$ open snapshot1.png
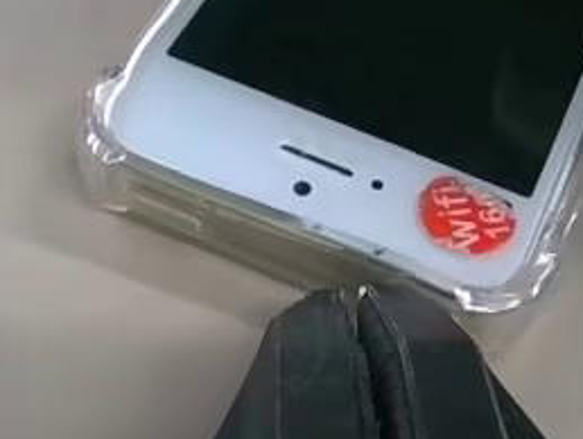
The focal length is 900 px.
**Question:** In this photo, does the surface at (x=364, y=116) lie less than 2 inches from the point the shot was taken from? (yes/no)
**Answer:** no

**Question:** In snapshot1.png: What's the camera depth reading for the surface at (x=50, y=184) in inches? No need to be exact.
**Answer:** about 5 inches

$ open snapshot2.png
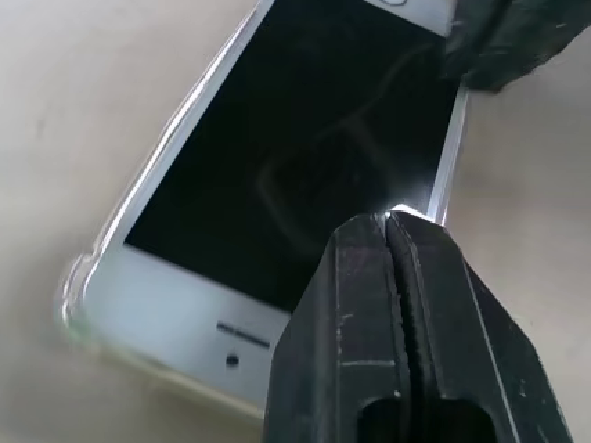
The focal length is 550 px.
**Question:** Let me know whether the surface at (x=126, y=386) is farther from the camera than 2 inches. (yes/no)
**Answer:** yes

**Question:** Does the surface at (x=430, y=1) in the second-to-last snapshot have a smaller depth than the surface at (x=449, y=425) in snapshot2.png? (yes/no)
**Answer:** no

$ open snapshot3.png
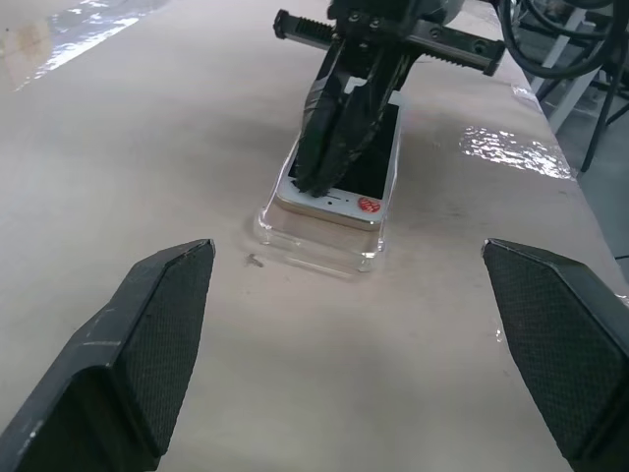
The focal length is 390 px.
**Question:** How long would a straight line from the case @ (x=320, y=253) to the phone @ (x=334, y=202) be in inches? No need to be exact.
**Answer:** about 1 inch

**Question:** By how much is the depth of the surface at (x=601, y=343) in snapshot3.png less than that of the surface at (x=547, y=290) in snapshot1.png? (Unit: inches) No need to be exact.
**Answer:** 2 inches

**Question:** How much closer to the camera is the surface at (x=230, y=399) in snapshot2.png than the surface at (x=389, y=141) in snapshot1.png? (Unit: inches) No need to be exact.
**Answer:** 1 inch

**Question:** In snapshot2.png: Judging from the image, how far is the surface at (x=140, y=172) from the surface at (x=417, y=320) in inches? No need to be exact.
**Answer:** about 3 inches

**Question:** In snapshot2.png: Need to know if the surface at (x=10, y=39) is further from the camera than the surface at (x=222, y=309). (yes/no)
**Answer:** yes

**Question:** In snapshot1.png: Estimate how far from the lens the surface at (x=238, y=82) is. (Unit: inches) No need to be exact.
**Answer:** about 5 inches

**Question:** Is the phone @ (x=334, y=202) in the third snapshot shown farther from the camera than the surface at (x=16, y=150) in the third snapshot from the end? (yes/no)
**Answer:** yes

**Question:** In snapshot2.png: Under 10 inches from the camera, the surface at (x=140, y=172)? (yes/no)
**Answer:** yes

